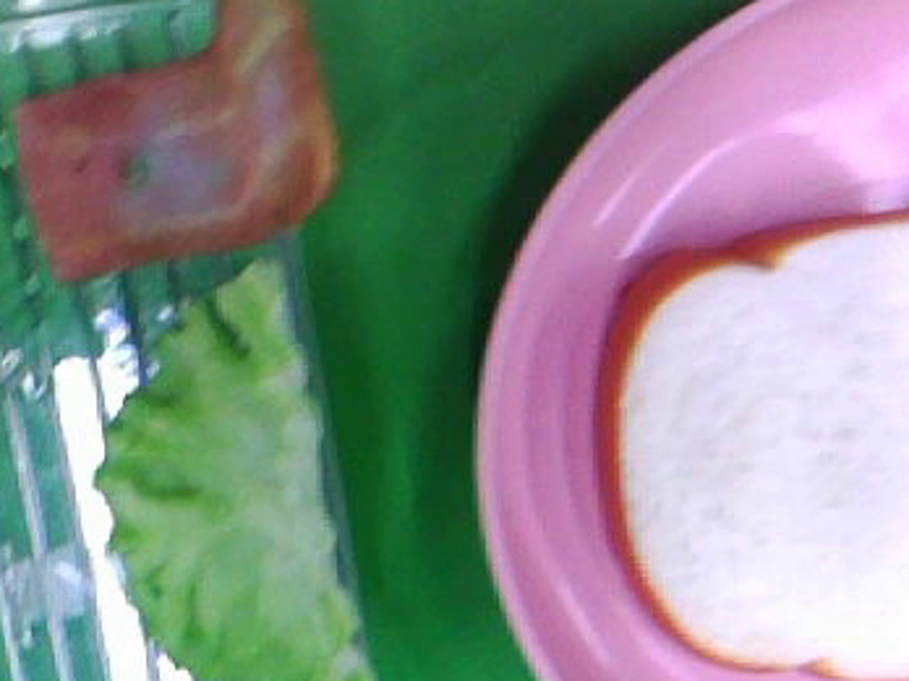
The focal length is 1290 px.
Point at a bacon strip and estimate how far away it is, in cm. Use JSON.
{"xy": [197, 155], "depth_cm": 28.3}
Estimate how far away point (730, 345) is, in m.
0.27
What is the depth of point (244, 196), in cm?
27.9
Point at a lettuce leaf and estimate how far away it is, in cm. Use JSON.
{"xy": [225, 538], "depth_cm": 29.8}
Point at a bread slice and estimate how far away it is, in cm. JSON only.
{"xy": [858, 413], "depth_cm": 26.8}
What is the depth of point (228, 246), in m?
0.29
